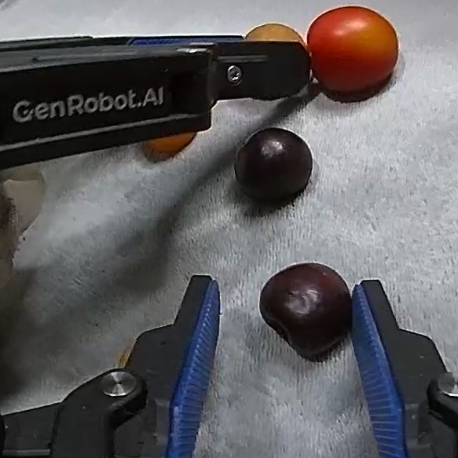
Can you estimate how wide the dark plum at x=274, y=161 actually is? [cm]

2.4

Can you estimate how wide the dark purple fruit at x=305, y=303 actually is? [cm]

2.3

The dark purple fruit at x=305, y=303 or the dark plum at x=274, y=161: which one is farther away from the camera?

dark plum

